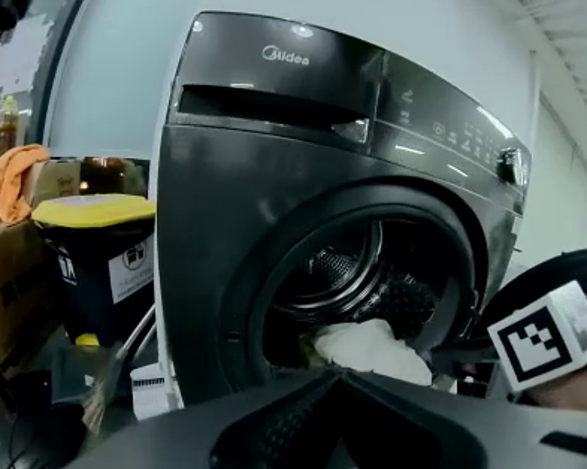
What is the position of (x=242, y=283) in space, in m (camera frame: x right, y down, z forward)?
(-0.057, 0.053, 0.248)

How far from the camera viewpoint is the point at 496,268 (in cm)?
32.0

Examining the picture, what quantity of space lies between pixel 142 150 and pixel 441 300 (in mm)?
1489

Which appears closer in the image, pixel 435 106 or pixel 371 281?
pixel 435 106

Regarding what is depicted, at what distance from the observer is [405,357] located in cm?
38.1

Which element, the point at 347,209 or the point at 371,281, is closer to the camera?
the point at 347,209

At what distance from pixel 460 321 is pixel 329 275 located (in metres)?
0.49

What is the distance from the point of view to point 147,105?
108.6 centimetres

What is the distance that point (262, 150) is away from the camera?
0.21m

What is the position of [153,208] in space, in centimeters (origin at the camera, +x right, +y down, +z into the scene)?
(-51.2, -10.2, 78.8)

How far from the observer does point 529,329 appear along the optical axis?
110mm

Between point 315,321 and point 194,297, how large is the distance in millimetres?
606

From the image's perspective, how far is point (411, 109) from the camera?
0.22 m

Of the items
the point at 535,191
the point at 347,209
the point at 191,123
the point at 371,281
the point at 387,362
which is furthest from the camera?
the point at 535,191

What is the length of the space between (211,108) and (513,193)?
467mm

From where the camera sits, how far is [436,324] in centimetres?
38.9

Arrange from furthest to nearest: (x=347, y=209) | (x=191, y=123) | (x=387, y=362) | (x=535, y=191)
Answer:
(x=535, y=191) > (x=387, y=362) > (x=347, y=209) > (x=191, y=123)

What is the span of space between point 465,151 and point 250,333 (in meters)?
0.37

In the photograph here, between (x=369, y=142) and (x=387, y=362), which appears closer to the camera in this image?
(x=369, y=142)

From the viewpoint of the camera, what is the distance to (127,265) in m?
0.68

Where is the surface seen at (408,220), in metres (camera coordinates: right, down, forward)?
(0.148, -0.021, 0.270)

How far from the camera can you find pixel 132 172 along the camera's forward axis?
1236mm

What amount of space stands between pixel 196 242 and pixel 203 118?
120 millimetres
